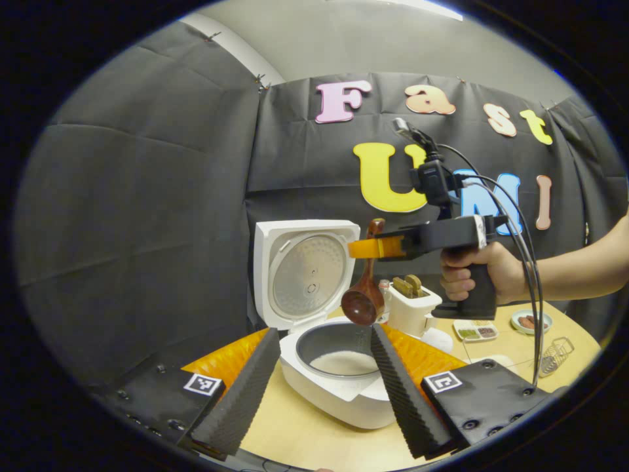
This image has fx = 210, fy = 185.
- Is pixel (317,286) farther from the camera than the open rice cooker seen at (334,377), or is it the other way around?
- It's pixel (317,286).
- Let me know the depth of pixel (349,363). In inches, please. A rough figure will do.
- Roughly 17 in.
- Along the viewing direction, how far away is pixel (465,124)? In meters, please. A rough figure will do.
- It's 0.65 m away.
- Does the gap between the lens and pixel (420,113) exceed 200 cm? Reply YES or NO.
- NO
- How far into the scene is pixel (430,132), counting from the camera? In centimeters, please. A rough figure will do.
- I'd estimate 72 cm.
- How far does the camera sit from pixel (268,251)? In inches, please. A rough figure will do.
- Maybe 13 in.
